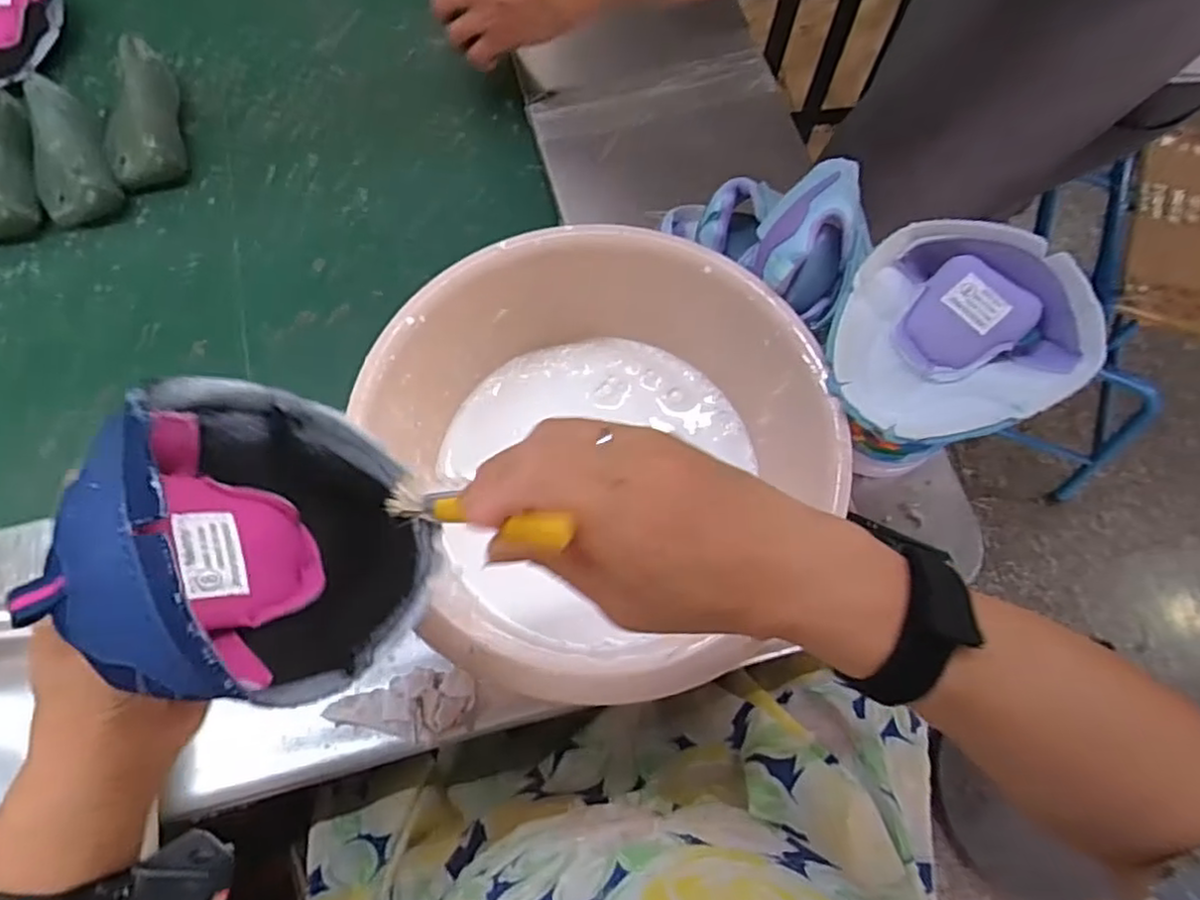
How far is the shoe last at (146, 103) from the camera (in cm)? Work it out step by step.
Endpoints: (129, 33), (147, 189)
True size ≈ 15.3 cm
Size in the image = √((147 - 129)² + (189 - 33)²) = 157 px
Focal length ≈ 690 px
Distance = focal length · true size / size in the image = 690 · 15.3 / 157 = 67.2 cm
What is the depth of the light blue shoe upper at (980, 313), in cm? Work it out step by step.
Endpoints: (831, 333), (1106, 333)
True size ≈ 17.4 cm
Size in the image = 1106 - 831 = 275 px
Distance = focal length · true size / size in the image = 690 · 17.4 / 275 = 43.7 cm
